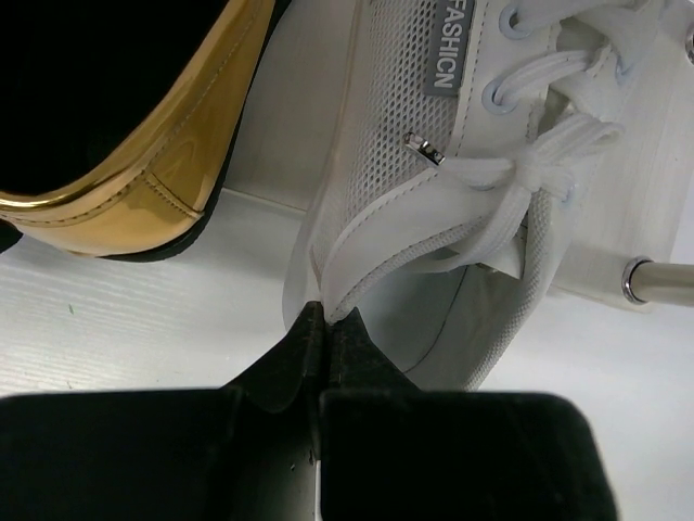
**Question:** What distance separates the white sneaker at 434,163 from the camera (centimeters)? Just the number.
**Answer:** 12.0

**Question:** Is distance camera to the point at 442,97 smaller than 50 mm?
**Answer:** nope

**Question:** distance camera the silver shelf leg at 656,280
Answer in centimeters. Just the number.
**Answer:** 24.6

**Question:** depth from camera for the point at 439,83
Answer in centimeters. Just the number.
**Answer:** 12.1

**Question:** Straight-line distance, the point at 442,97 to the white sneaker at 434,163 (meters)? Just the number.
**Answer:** 0.020

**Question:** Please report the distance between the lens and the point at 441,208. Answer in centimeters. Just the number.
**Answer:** 12.0

